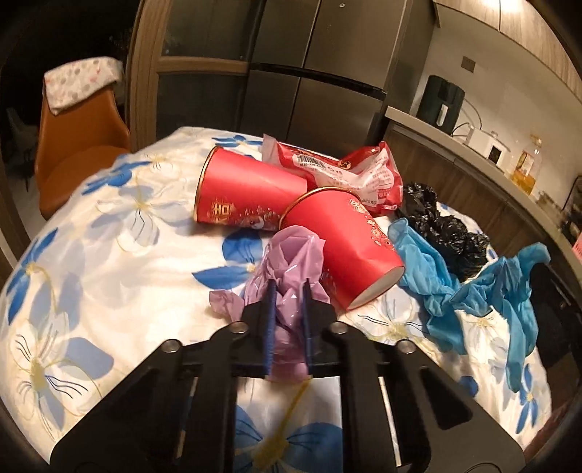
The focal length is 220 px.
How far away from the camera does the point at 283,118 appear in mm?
925

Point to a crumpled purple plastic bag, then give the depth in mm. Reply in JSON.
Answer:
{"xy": [291, 255], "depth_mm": 124}

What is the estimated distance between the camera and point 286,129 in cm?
94.3

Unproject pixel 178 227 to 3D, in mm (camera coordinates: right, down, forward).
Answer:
(-94, -4, 172)

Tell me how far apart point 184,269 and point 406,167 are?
91.6 centimetres

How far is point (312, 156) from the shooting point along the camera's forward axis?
0.659ft

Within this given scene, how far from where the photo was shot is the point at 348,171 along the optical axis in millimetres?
208

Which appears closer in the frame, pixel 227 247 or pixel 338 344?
pixel 338 344

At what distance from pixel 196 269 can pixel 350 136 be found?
811 mm

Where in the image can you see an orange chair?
(73, 153)

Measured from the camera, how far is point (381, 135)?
32.35 inches

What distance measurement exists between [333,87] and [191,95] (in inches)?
26.33

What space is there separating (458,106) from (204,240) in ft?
4.329

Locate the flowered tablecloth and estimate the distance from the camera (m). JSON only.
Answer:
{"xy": [109, 255], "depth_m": 0.127}

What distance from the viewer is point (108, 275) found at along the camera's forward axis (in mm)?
115

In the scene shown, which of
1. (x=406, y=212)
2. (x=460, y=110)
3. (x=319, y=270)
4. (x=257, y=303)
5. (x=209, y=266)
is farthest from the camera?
(x=460, y=110)

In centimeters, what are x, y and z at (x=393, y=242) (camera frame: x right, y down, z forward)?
(10.9, 1.1, 21.2)

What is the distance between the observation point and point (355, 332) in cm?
7.4

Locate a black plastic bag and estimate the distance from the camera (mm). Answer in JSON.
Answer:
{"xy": [447, 229], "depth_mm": 196}

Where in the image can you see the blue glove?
(509,284)

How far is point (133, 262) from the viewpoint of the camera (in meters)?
0.130

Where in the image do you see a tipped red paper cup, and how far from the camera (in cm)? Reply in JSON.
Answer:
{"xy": [346, 237], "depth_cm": 14.5}

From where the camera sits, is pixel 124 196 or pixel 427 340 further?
pixel 124 196
